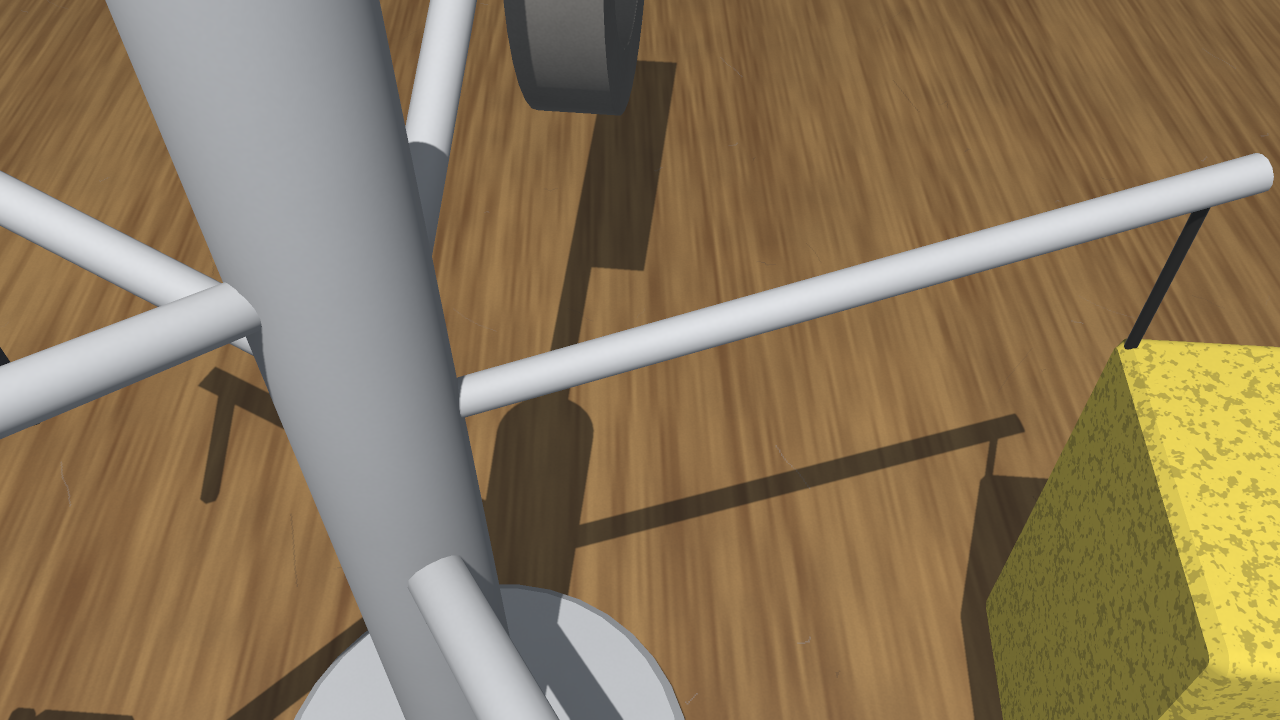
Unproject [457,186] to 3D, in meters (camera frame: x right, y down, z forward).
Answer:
(-0.082, -0.078, 0.465)

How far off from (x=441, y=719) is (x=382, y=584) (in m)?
0.06

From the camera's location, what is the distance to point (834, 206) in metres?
0.46

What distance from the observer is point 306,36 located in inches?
4.14

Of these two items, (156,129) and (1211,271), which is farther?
(156,129)

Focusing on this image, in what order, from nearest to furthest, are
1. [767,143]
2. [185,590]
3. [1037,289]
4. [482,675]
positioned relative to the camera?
[482,675]
[185,590]
[1037,289]
[767,143]

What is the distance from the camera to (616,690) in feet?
0.96

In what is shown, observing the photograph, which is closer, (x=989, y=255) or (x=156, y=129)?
(x=989, y=255)

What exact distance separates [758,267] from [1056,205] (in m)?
0.14

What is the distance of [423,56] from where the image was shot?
0.620ft

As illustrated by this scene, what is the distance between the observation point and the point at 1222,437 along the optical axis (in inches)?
7.30

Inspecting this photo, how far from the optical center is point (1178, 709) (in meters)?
0.17

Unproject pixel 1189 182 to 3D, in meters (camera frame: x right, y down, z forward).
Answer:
(0.089, -0.029, 0.169)

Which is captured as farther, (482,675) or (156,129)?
(156,129)

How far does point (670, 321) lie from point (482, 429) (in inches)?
8.51

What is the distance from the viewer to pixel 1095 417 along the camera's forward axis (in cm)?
21.1

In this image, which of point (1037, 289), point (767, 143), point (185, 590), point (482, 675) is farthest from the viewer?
point (767, 143)

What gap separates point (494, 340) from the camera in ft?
1.32

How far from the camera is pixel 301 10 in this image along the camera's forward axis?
0.10m

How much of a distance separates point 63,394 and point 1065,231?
145mm

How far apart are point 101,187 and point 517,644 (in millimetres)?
308

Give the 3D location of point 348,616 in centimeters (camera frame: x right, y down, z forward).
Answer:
(-9.1, 8.0, 32.3)

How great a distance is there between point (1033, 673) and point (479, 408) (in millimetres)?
152
